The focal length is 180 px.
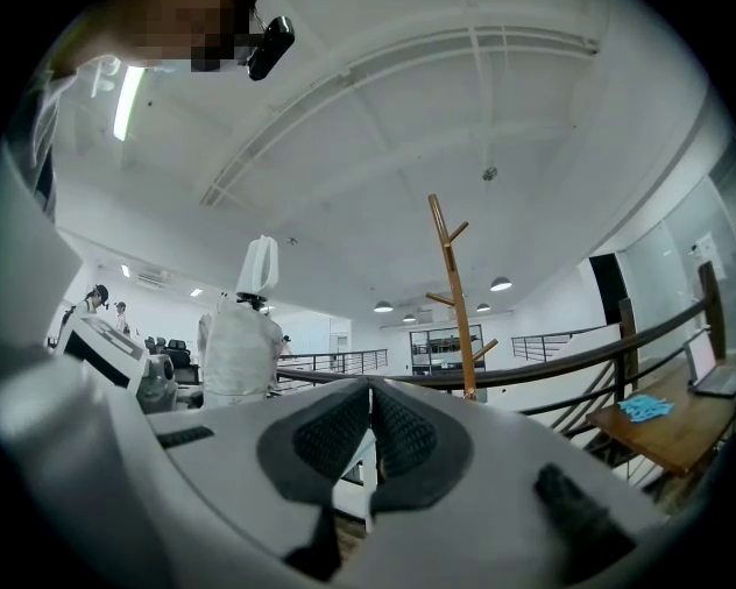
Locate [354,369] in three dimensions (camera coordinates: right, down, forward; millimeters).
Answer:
(-506, 2834, 6329)

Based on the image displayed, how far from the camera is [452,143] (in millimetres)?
1868

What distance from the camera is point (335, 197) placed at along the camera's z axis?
2846 millimetres

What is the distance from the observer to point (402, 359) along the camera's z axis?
765.7 cm

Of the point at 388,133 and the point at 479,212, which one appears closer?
the point at 388,133

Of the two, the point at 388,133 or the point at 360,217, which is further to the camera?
the point at 360,217

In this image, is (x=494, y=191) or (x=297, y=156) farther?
(x=494, y=191)

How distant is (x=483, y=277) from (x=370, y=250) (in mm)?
3763

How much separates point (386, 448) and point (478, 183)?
11.623 feet

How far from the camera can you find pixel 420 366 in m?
7.346

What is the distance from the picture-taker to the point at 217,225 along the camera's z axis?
9.077ft

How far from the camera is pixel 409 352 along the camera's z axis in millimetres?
7612

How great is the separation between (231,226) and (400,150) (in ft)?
11.106

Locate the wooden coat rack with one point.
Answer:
(454, 298)

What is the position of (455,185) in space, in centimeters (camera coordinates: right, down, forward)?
(148.0, -183.5, 249.4)

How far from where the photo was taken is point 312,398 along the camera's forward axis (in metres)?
0.076

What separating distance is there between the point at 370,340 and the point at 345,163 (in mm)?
6553

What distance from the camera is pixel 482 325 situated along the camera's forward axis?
6.839 meters
